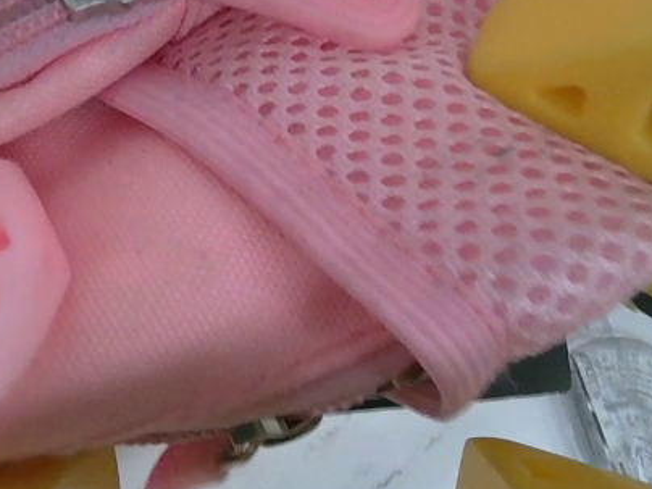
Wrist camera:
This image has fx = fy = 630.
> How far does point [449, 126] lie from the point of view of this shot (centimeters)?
6.9
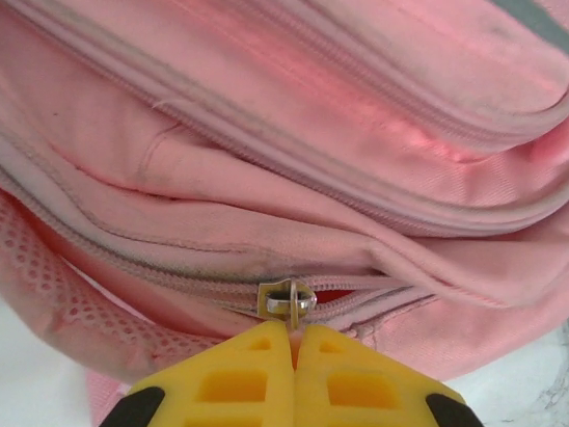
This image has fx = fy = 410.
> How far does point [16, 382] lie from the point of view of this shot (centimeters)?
15.8
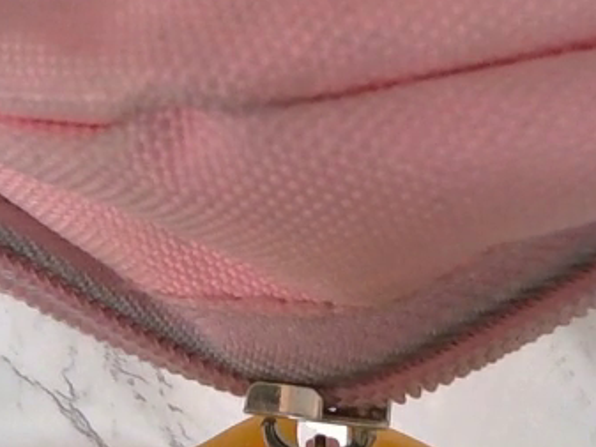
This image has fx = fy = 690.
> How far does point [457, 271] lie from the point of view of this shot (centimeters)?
7.0
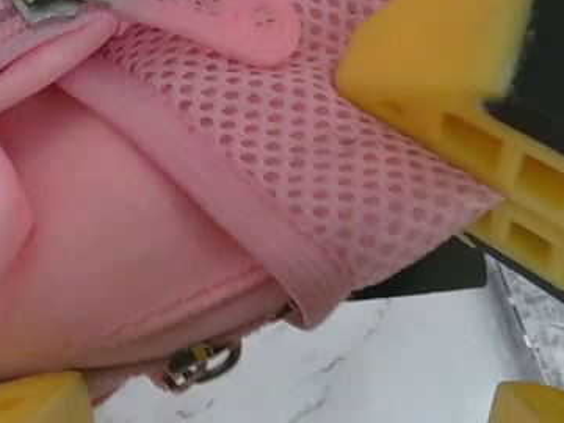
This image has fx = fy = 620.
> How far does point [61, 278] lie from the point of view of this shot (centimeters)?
8.5
